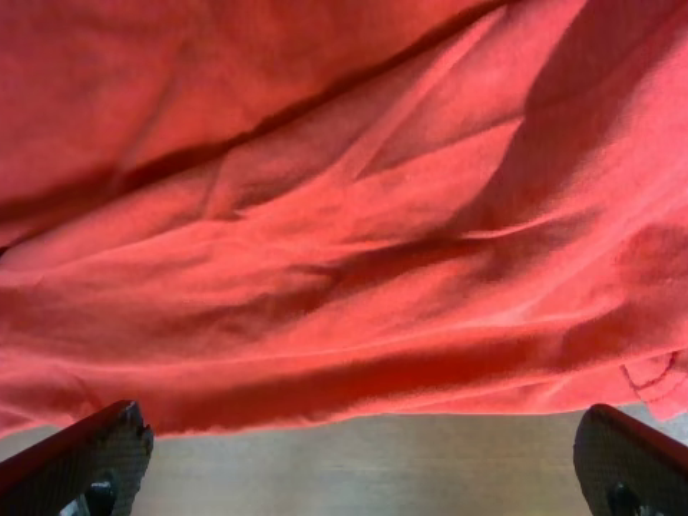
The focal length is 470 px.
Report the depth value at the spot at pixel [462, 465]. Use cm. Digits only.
23.3
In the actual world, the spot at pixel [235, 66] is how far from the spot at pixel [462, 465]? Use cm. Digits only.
20.9
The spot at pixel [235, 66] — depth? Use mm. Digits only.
158
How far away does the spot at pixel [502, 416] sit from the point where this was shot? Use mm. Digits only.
208
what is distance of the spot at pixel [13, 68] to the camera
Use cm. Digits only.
18.4
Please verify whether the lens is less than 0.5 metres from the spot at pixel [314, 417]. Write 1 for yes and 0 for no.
1
